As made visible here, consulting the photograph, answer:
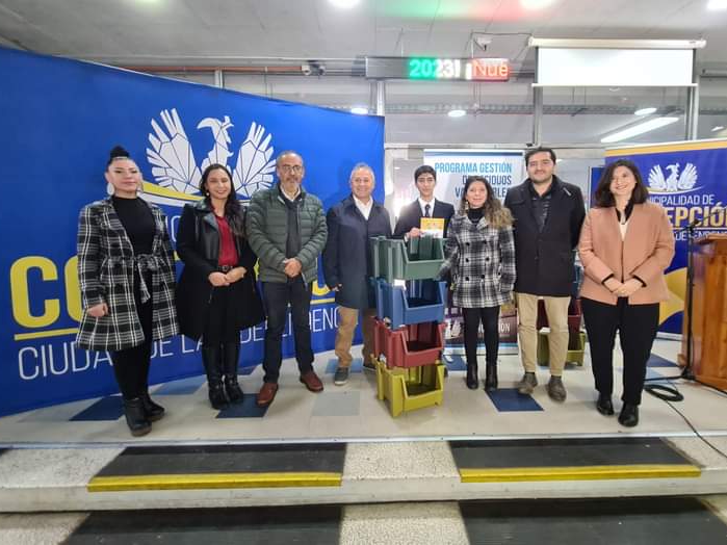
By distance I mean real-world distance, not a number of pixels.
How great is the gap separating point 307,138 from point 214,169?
1207 mm

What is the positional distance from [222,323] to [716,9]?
625 cm

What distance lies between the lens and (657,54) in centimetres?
384

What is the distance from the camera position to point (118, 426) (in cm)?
228

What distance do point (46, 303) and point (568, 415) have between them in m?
3.27

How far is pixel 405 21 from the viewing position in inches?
185

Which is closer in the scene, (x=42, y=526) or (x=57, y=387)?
(x=42, y=526)

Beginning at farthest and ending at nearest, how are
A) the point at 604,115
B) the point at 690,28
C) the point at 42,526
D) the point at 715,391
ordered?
the point at 604,115 > the point at 690,28 > the point at 715,391 > the point at 42,526

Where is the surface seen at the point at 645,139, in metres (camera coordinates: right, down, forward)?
(7.66, -3.60, 10.79)

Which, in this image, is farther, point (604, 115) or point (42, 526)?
point (604, 115)

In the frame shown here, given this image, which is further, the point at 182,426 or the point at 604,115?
the point at 604,115

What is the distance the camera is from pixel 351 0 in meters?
4.21

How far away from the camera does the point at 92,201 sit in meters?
2.52

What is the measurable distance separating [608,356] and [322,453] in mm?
1735

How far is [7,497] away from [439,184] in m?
3.46

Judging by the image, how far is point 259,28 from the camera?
15.9ft

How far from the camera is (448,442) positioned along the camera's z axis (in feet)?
6.82

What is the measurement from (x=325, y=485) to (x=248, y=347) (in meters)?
1.71

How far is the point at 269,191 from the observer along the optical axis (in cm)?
252

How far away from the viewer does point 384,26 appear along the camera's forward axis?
4.82 metres

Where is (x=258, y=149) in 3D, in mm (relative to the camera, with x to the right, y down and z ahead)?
(-844, -988, 3153)

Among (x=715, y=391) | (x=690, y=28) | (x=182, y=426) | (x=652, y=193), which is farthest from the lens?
(x=690, y=28)

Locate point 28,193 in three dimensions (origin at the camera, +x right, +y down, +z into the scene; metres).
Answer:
(-2.01, -0.47, 2.35)
